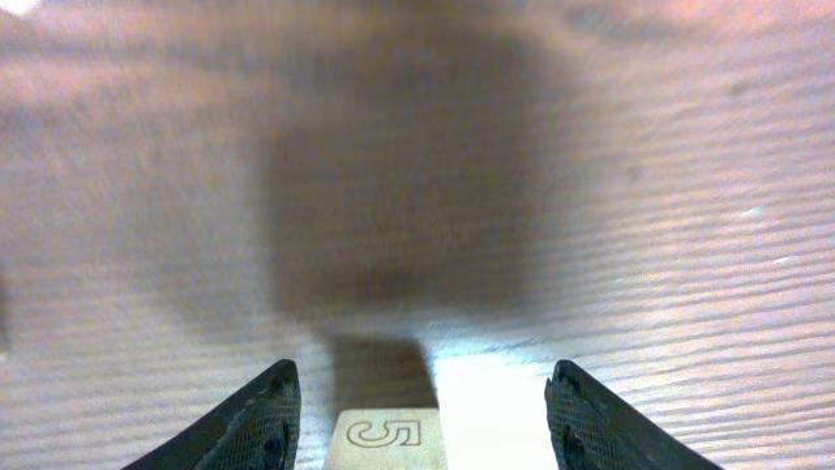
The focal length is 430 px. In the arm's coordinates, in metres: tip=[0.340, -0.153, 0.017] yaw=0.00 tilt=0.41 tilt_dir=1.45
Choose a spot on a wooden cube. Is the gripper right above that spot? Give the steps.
Wooden cube: at (385, 438)
Where the gripper would land: (412, 345)
Error right in the image ≈ -0.007 m
Error up in the image ≈ -0.019 m
Image right, in the arm's axes = (cos(yaw), sin(yaw)) = (cos(0.00), sin(0.00)) = (1.000, 0.000)
Image up, in the arm's axes = (-sin(yaw), cos(yaw)) = (0.000, 1.000)
Move = error right · image right + error up · image up = -0.007 · (1.000, 0.000) + (-0.019) · (0.000, 1.000) = (-0.007, -0.019) m
Goal = tip + move = (0.340, -0.153) + (-0.007, -0.019) = (0.333, -0.172) m
Length of the move = √((-0.007)² + (-0.019)²) = 0.02025 m
Lined up (within 0.02 m)? 0.02025 ≥ 0.02, so no
